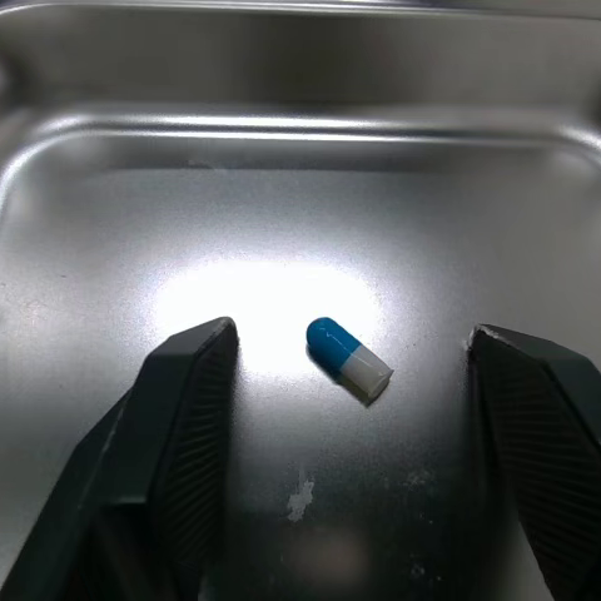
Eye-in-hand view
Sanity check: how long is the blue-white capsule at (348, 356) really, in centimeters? approximately 2.0 centimeters
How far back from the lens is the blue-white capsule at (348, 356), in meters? approximately 0.101 meters
